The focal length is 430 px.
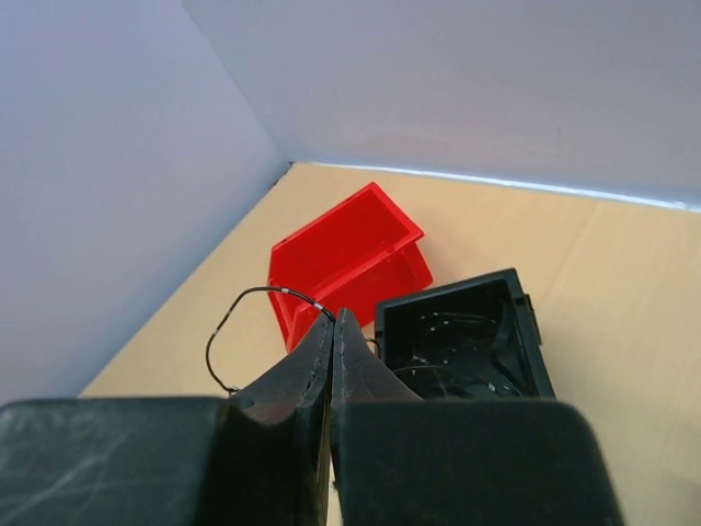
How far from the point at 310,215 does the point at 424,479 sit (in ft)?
2.052

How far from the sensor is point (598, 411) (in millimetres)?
317

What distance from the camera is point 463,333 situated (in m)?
0.362

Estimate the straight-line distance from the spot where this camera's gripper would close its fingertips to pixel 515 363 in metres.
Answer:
0.223

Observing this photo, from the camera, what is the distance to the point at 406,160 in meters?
0.613

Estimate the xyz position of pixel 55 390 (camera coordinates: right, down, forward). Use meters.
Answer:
(-0.442, 0.185, 0.636)

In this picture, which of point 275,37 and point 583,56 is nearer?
point 583,56

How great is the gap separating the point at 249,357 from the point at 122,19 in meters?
0.491

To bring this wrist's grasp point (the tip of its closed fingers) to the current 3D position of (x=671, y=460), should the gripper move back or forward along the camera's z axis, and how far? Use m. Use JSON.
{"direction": "forward", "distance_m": 0.132}

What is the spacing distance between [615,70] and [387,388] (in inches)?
15.15

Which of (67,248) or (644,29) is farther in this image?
(67,248)

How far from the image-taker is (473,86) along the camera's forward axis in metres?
0.447

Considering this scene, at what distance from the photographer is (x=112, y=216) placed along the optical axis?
2.081 feet

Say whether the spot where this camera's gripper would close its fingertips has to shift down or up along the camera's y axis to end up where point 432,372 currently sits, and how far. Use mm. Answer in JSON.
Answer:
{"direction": "down", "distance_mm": 70}

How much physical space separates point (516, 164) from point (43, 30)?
59.9 centimetres

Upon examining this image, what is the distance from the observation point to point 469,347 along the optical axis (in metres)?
0.364

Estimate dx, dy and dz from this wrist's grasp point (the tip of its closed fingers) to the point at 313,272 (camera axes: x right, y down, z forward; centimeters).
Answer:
(-4.1, -1.2, 37.3)

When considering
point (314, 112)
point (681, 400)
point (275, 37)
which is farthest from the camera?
point (314, 112)

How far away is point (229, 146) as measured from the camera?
0.736 metres

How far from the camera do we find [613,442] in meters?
0.301

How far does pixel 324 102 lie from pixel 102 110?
0.309m

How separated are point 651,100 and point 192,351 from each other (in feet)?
1.815

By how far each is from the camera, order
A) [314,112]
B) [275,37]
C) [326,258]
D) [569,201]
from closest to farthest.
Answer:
[569,201] → [326,258] → [275,37] → [314,112]

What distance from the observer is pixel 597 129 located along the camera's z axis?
39.8cm

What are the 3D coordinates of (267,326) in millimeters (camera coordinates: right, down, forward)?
(-103, 73, 529)

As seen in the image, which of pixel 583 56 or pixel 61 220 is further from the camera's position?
pixel 61 220

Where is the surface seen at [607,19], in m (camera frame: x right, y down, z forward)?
(0.193, -0.187, 0.325)
